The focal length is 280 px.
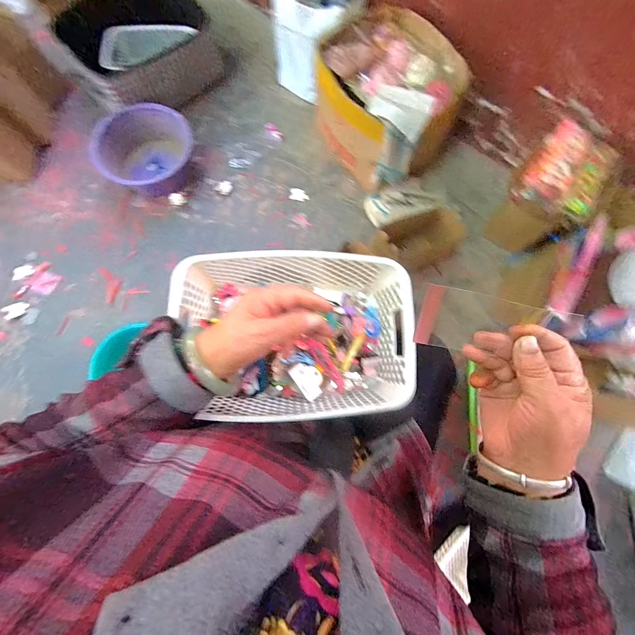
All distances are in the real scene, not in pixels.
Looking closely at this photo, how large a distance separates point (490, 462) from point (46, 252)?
124.6cm

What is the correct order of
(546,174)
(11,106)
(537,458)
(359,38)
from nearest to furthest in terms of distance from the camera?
(537,458) < (546,174) < (359,38) < (11,106)

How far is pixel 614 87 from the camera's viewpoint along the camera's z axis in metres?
0.74

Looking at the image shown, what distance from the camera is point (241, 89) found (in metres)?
1.14

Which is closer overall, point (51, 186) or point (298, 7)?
point (298, 7)

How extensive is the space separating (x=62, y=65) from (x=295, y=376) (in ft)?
4.90

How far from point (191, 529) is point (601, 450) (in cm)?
112.2

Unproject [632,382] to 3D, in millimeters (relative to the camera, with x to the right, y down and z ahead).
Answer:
(719, 149, 638)

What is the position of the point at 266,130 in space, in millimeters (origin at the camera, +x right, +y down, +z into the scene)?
(-183, -665, 996)

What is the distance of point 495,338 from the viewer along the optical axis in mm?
233

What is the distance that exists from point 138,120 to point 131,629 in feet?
3.87

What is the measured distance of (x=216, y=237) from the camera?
89.6 centimetres

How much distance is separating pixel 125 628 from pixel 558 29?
130.6 cm

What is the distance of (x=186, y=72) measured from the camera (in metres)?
0.97

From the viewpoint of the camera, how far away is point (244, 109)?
3.487 ft

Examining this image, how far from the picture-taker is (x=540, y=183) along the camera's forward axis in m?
0.71

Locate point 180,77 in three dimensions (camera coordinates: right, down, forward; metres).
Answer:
(-0.470, -0.823, 0.962)

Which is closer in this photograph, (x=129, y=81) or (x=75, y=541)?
(x=75, y=541)

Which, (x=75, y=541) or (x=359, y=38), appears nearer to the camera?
(x=75, y=541)

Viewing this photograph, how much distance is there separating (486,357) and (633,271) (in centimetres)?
58.4

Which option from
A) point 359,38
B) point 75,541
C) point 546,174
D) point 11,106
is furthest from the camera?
point 11,106

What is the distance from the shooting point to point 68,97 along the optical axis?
1.07m

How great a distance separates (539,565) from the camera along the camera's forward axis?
0.692ft
